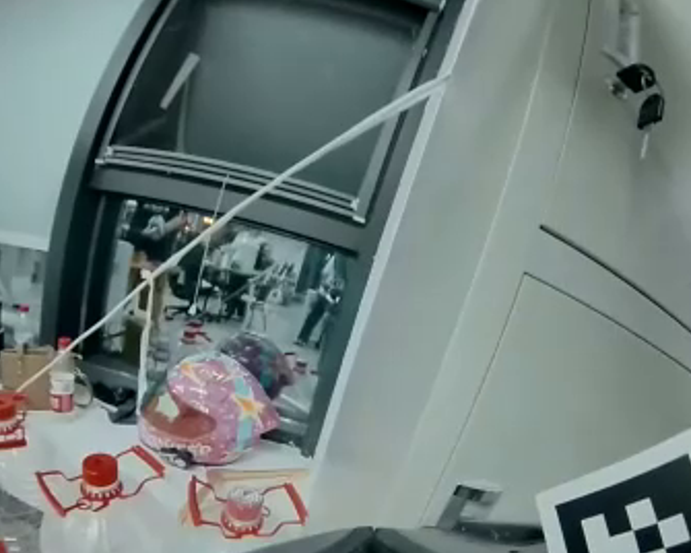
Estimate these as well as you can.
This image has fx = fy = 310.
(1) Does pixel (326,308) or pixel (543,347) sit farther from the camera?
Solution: pixel (326,308)
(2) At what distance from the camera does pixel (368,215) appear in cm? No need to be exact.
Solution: 88cm
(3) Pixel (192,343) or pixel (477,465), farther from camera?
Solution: pixel (192,343)
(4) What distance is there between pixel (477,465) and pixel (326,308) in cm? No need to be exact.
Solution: 93cm
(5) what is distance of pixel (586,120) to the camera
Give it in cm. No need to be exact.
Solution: 18cm
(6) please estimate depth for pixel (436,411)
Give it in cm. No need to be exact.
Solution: 17cm
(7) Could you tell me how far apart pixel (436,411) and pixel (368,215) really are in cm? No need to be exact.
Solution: 75cm
